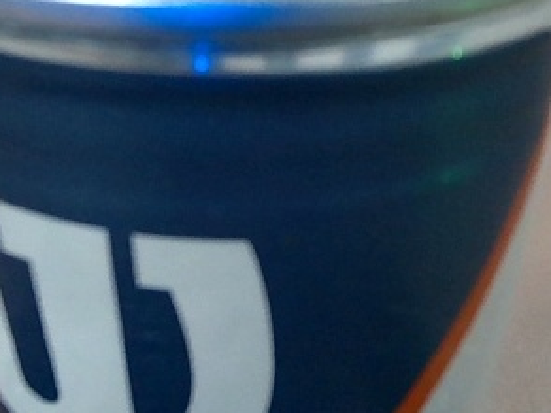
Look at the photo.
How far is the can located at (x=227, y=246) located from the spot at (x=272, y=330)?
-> 0.4 inches
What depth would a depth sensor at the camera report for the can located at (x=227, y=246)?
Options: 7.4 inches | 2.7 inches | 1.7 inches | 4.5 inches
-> 2.7 inches
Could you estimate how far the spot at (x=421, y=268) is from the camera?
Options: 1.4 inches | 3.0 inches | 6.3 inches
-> 3.0 inches
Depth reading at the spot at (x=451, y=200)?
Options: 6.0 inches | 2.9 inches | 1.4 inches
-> 2.9 inches
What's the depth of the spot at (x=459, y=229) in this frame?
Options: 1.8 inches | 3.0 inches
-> 3.0 inches
